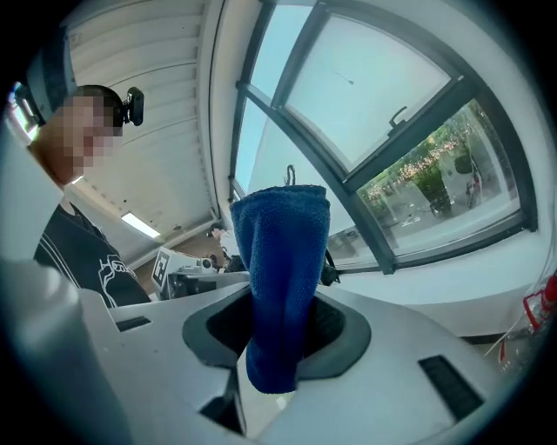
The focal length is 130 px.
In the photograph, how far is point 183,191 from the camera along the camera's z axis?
239.5cm

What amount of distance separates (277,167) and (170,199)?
2477mm

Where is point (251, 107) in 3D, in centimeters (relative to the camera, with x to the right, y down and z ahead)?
(-31.1, -129.4, 120.9)

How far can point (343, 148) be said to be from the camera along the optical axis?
28.92 inches

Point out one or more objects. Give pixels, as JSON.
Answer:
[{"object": "window glass", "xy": [382, 77]}]

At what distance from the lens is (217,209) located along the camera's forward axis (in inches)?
139.35

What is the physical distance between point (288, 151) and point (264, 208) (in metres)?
1.22

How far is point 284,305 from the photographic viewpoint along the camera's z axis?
7.4 cm

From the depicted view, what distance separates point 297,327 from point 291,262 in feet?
0.15

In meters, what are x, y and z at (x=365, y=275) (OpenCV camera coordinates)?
(0.705, 0.442, 0.898)

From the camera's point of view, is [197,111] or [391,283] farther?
[197,111]

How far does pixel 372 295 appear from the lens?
0.66 meters

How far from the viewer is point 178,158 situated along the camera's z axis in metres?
1.76

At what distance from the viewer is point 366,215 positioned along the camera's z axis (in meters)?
0.77

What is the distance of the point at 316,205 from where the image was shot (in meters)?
0.07

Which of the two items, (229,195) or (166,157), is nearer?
(166,157)

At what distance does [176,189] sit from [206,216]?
1.57 metres

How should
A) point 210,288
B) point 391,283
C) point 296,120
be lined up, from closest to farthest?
point 210,288 → point 391,283 → point 296,120
